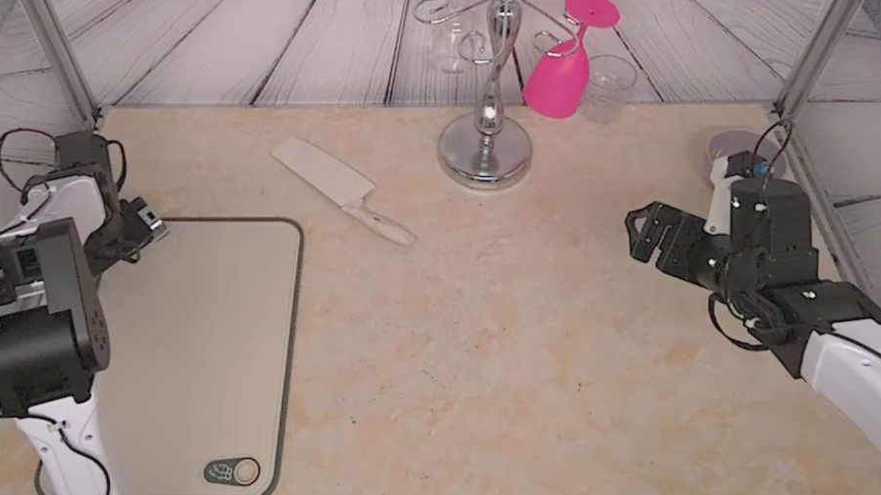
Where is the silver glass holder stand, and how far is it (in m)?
(487, 151), 1.165 m
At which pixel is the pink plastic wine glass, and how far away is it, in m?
(556, 85), 1.051 m
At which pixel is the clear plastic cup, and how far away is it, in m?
(611, 77), 1.221 m
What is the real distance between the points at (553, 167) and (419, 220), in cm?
23.2
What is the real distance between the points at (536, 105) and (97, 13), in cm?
67.6
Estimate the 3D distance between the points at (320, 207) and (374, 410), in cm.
32.2
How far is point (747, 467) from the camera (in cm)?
86.3
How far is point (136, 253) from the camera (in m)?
0.96
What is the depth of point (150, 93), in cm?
126.3
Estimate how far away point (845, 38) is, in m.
1.12
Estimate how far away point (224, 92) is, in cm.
126.4
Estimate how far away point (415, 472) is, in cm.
85.8
